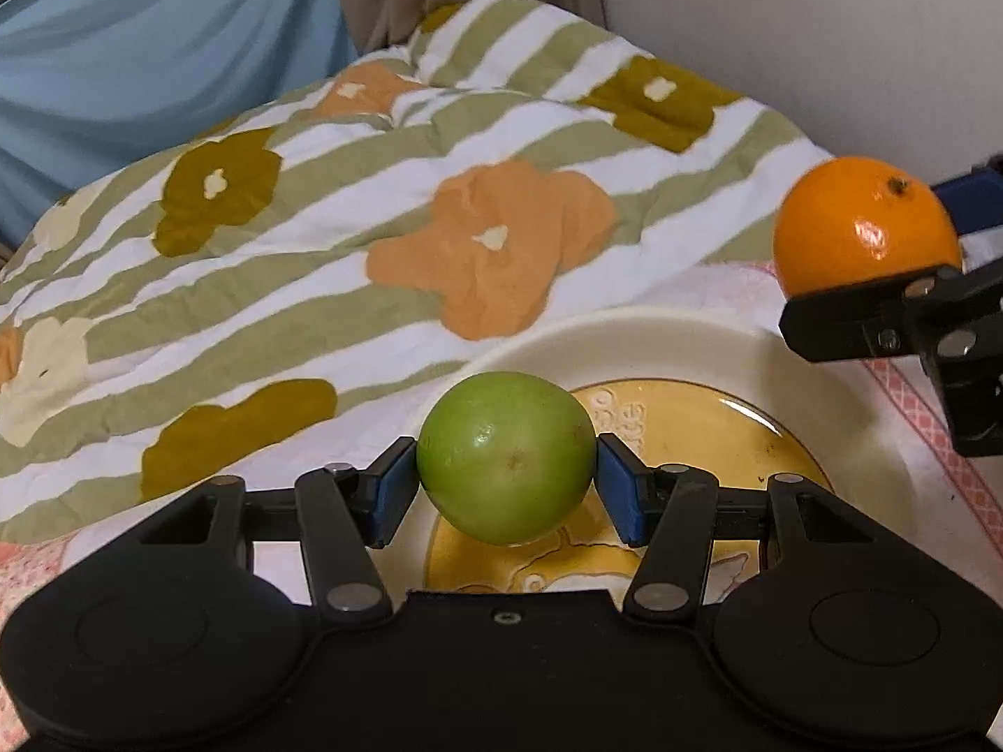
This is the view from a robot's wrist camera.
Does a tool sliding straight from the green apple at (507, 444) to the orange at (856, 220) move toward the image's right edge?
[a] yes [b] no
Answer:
a
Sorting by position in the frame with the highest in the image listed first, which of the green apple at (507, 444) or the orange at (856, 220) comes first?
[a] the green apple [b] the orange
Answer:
b
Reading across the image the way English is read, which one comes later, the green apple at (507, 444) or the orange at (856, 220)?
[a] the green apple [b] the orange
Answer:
b
